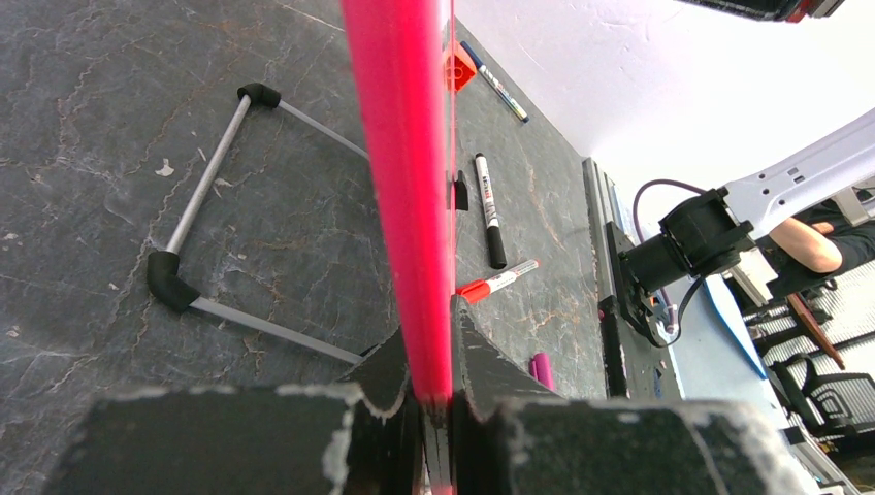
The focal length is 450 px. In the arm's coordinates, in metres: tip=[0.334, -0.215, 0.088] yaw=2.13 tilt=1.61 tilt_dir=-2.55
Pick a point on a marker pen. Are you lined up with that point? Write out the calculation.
Marker pen: at (478, 289)
Going straight down, the gripper lands at: (316, 393)
Error right in the picture ≈ 0.104 m
Error up in the picture ≈ 0.108 m
Picture right, in the arm's axes = (cos(yaw), sin(yaw)) = (cos(2.13), sin(2.13)) = (-0.531, 0.848)
Picture up, in the arm's axes = (-sin(yaw), cos(yaw)) = (-0.848, -0.531)
Move = error right × picture right + error up × picture up = 0.104 × (-0.531, 0.848) + 0.108 × (-0.848, -0.531) = (-0.147, 0.031) m
New position = tip + move = (0.334, -0.215) + (-0.147, 0.031) = (0.187, -0.184) m
Distance to move = √((-0.147)² + 0.031²) = 0.150 m
Lined up (within 0.02 m)? 0.150 ≥ 0.02, so no
